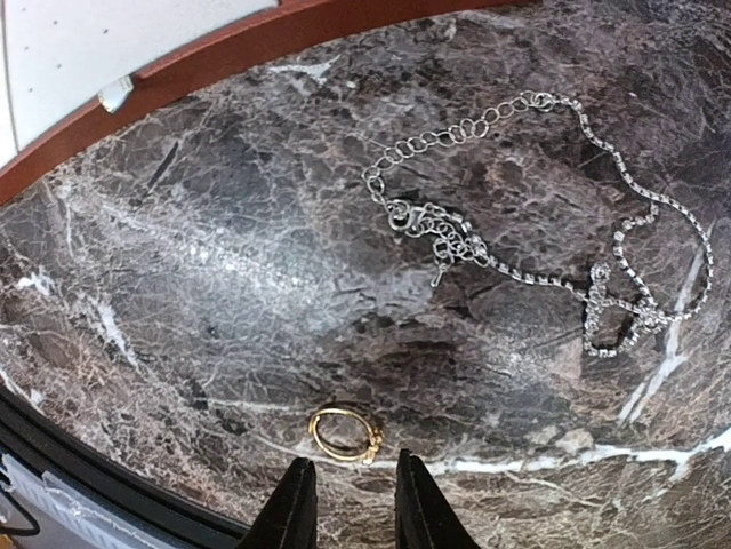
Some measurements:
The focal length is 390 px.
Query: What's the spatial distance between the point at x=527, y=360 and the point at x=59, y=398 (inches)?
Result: Just about 7.9 inches.
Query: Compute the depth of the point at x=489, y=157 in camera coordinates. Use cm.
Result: Roughly 8.9 centimetres from the viewpoint.
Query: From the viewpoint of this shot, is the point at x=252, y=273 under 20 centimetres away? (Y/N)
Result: Y.
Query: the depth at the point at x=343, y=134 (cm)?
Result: 9.3 centimetres.
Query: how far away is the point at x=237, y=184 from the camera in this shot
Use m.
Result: I'd say 0.101 metres.
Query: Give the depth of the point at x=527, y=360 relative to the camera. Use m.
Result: 0.104 metres, roughly.
